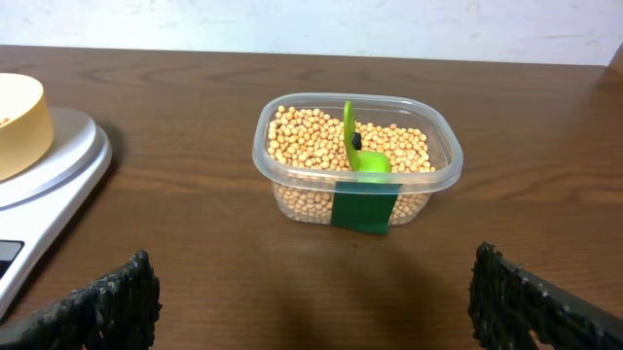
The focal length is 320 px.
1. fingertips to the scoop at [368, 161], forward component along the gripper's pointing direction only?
146 millimetres.
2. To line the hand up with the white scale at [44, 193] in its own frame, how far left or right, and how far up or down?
217 millimetres to the left; 50 millimetres down.
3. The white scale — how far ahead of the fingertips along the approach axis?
152 millimetres.
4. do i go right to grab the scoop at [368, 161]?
Yes.
